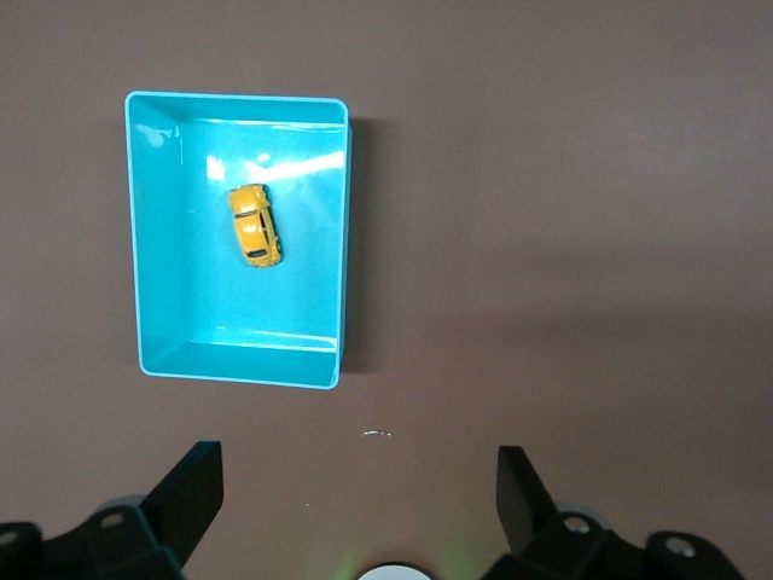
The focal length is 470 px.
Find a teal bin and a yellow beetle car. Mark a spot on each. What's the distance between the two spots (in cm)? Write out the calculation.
Teal bin: at (219, 317), depth ≈ 64.6 cm
Yellow beetle car: at (254, 224), depth ≈ 58.7 cm
Offset in the image plane ≈ 13.6 cm
Depth offset = 64.6 - 58.7 = 5.9 cm
Straight-line distance = sqrt(offset in the image plane^2 + depth offset^2) = sqrt(13.6^2 + 5.9^2) = 14.8 cm
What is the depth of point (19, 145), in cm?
60.5
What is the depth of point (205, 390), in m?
0.672
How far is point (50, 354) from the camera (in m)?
0.671
